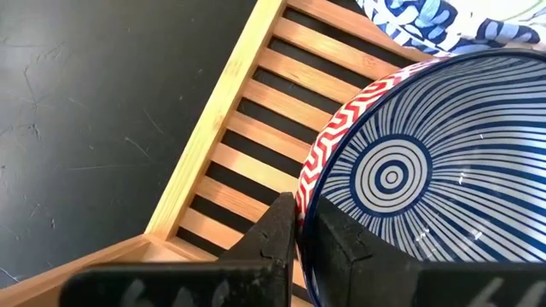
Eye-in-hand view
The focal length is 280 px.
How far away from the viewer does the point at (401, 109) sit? Approx. 0.115 metres.
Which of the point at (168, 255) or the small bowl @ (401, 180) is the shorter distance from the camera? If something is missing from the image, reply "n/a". The small bowl @ (401, 180).
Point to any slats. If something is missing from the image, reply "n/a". (247, 164)
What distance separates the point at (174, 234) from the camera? Approx. 0.182 metres.
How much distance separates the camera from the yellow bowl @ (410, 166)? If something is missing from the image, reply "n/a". n/a
